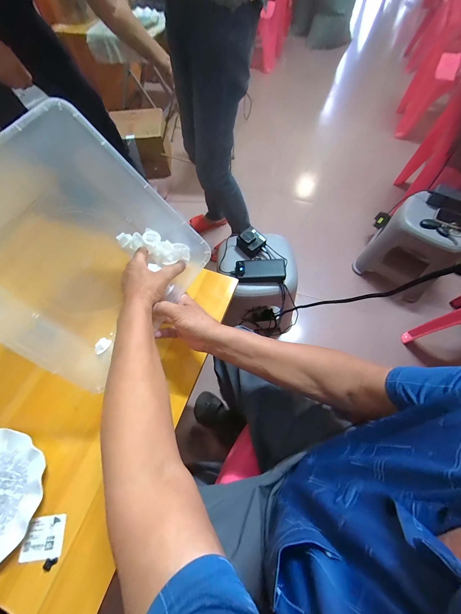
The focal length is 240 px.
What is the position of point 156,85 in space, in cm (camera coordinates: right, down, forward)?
(-49.9, -150.3, 165.5)

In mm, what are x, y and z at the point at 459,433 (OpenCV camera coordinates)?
(210, 116, 224)

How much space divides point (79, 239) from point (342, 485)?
1.868ft

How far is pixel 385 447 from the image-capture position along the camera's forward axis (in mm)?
288

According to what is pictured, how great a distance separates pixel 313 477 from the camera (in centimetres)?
35.5

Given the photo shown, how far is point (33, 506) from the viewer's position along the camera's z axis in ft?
1.21

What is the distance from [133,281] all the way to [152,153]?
48.03 inches

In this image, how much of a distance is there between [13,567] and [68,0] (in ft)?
6.91

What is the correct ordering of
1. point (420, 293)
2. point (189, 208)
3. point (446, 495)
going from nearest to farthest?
1. point (446, 495)
2. point (420, 293)
3. point (189, 208)

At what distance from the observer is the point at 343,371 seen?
363mm

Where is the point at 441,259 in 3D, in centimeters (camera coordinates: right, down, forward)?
(86.9, -19.5, 100.6)

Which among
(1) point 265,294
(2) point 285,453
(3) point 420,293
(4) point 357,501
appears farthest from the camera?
(3) point 420,293

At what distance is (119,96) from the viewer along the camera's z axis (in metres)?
1.56

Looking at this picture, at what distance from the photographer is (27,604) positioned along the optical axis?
12.87 inches

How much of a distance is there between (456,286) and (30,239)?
1491mm

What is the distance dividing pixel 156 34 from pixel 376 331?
1685mm

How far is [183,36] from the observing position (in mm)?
558

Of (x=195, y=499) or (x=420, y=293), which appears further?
(x=420, y=293)

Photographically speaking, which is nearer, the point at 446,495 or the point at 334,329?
the point at 446,495

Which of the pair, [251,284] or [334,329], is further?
[334,329]

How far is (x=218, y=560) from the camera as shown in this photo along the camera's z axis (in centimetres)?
16.9

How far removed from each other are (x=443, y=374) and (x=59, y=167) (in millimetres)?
653

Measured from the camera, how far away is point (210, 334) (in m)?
0.37
